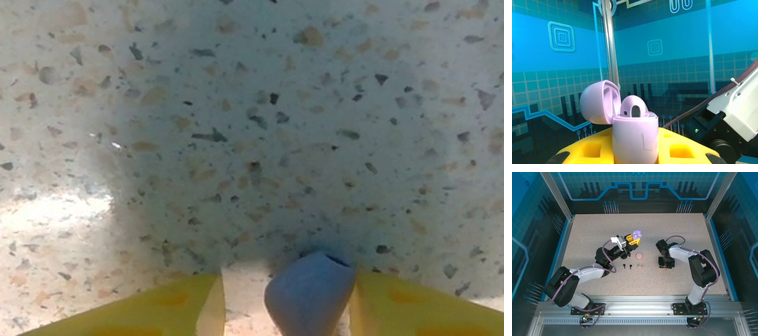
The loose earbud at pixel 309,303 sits 8.5 cm from the camera.
